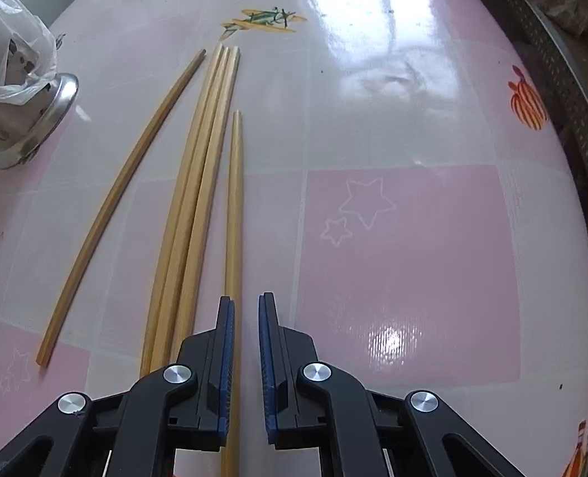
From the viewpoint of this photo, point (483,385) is 11.0 centimetres away.
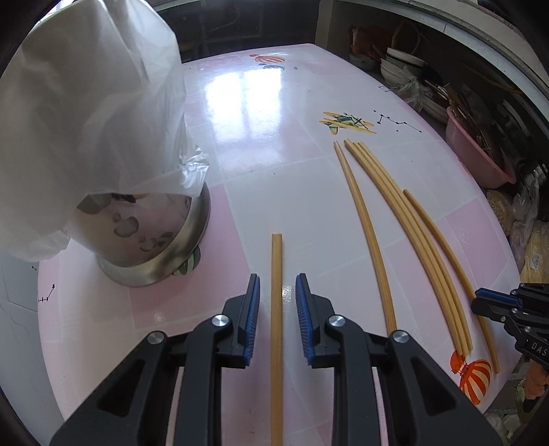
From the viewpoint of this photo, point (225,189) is 17.0 centimetres away.
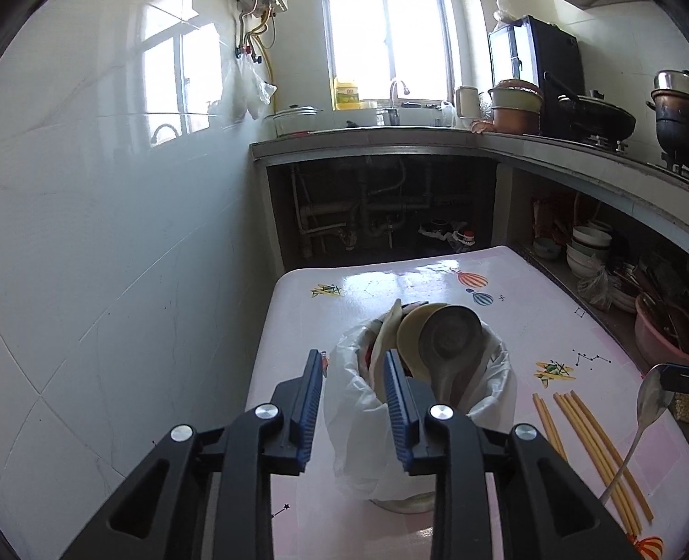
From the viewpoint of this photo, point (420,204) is 142.8 centimetres away.
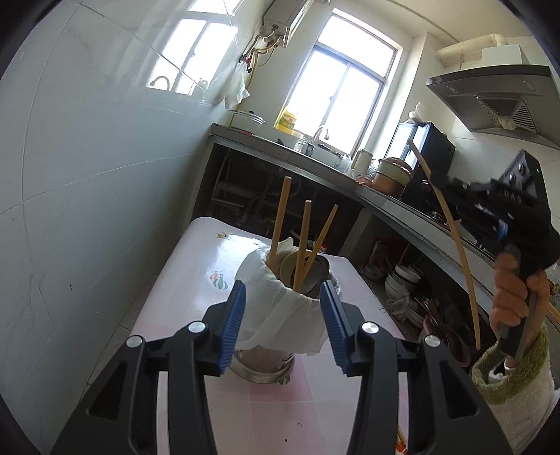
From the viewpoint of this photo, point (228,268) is 47.3 centimetres away.
